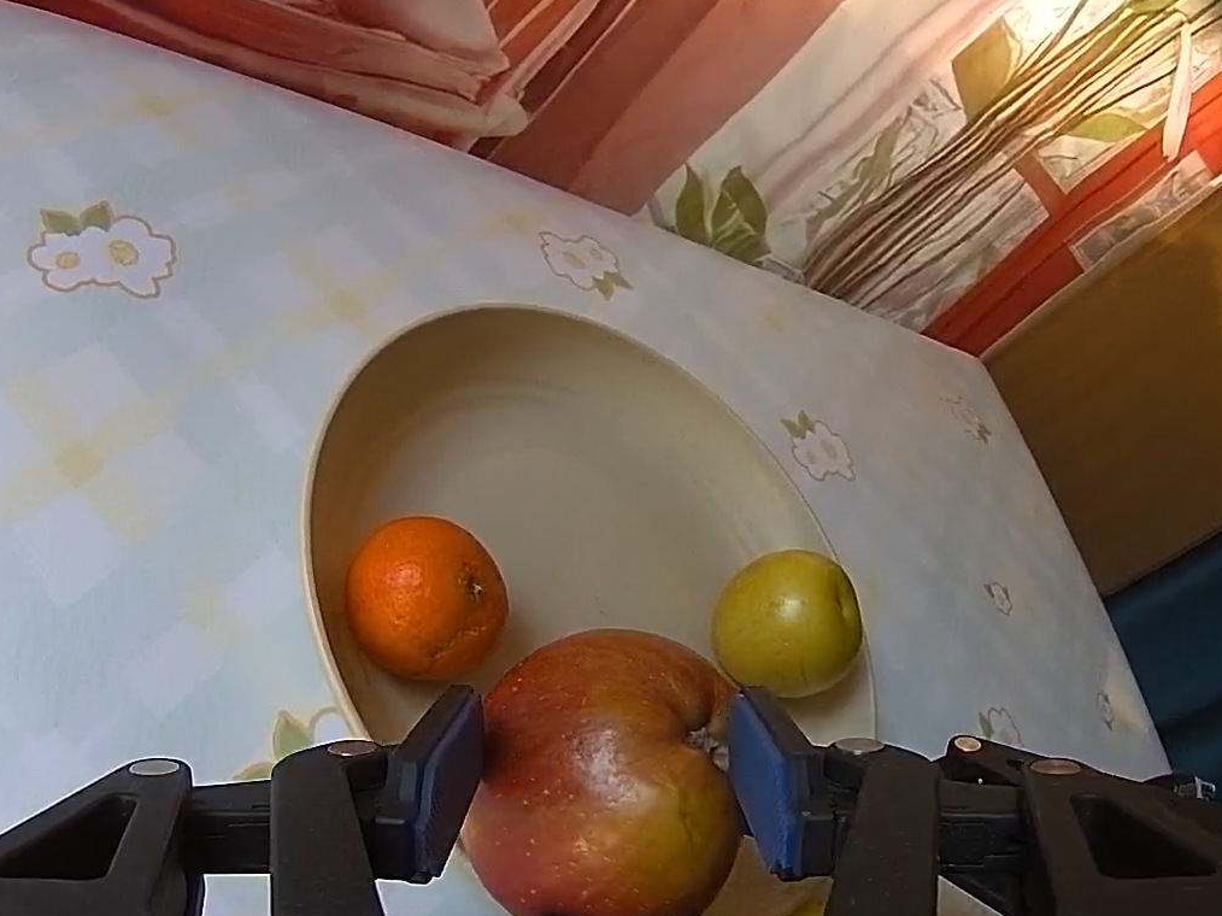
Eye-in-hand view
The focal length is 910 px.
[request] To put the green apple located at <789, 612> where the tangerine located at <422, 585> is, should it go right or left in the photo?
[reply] left
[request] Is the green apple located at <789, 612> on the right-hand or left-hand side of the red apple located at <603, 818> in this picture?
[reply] right
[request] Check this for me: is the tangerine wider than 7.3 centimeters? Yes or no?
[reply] no
